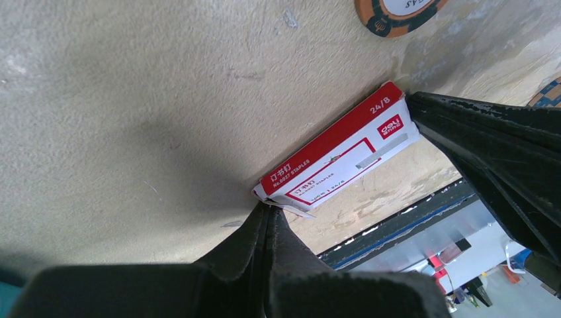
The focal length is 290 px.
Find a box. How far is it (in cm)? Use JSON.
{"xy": [372, 132], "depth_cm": 11.7}
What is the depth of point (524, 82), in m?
0.176
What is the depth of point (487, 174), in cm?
10.6
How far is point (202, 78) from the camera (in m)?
0.078
